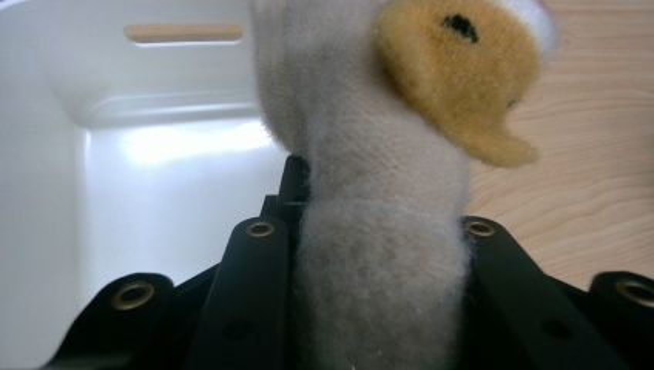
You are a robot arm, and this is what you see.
which farther the surface at 383,293 vs the surface at 554,76 - the surface at 554,76
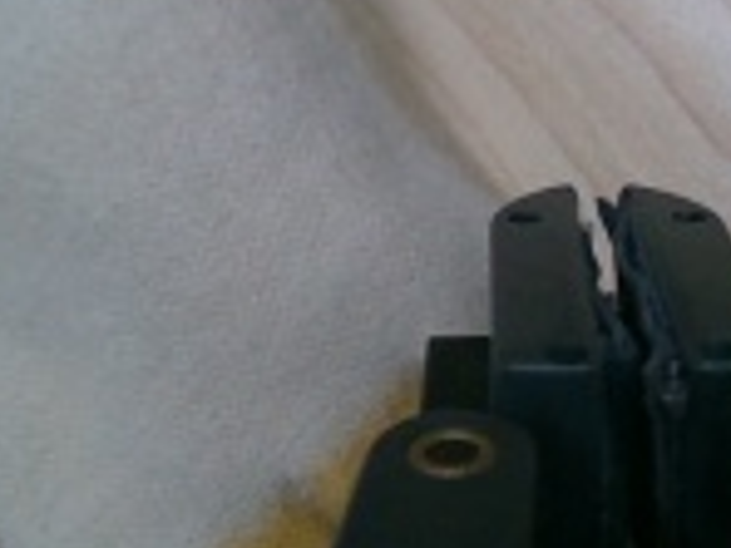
which farther the surface at 323,357 vs the surface at 491,160 - the surface at 491,160
